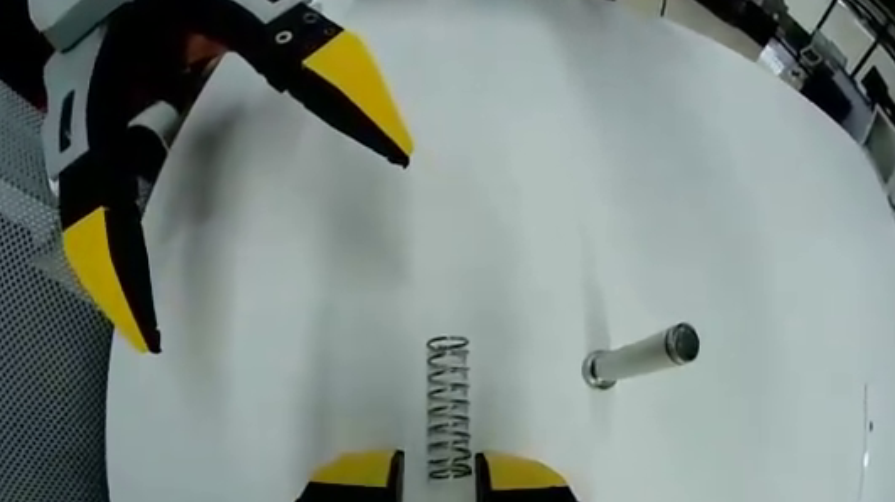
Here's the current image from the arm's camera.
- How far away does the spring at 450,401 sit from the point where this was shot? (Unit: meters)
- About 0.131 m.
- I'm wondering whether the spring at 450,401 is less wide than 0.03 m. Reply YES or NO.
- YES
- How far does the upright pin at 641,354 lie from the point of view of this shot? (Unit: meters)
- Approximately 0.096 m.
